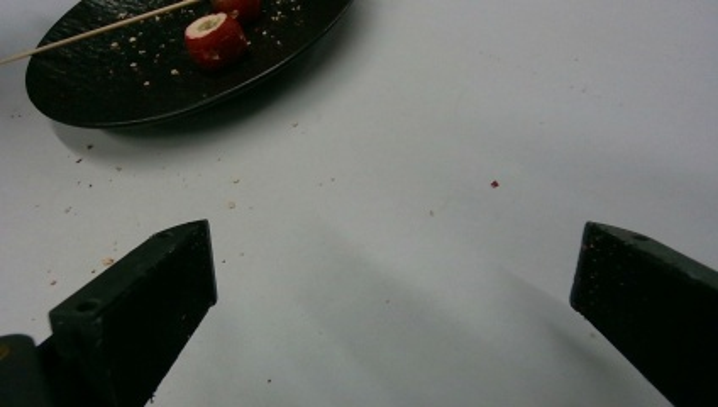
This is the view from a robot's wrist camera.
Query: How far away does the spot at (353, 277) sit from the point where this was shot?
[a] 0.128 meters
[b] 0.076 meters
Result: a
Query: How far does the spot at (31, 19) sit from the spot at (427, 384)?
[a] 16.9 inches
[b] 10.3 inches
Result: a
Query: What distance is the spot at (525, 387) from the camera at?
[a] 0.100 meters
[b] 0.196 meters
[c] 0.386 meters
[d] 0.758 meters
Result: a
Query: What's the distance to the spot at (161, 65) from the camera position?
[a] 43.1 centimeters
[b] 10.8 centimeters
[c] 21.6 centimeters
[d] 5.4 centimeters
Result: c
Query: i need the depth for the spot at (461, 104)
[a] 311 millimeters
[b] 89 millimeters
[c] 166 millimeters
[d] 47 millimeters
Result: c
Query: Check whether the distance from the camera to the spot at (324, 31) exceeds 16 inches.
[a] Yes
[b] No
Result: b
